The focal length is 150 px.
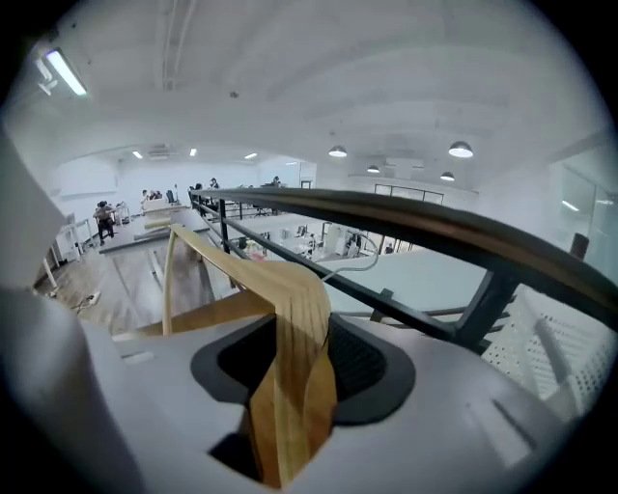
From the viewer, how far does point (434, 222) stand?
0.635 ft

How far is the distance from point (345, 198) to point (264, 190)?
342mm

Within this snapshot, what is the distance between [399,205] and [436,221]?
71mm

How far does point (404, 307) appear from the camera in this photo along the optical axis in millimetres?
284

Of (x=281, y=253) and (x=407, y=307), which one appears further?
(x=281, y=253)

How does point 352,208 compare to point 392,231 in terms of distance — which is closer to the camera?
point 392,231

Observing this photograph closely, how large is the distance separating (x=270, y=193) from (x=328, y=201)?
0.25 m

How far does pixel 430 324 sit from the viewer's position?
9.03 inches

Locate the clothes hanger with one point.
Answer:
(289, 317)

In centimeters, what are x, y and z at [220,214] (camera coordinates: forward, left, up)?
(105.2, 66.9, 22.9)

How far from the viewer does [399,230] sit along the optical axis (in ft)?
0.79

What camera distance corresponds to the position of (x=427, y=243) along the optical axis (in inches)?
8.32

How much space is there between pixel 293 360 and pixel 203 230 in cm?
110.8

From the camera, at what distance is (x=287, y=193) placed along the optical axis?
0.43 meters

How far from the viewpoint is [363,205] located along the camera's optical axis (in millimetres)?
279

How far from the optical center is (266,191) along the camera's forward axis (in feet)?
1.68

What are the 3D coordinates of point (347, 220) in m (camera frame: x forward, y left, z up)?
(0.318, -0.094, 0.052)
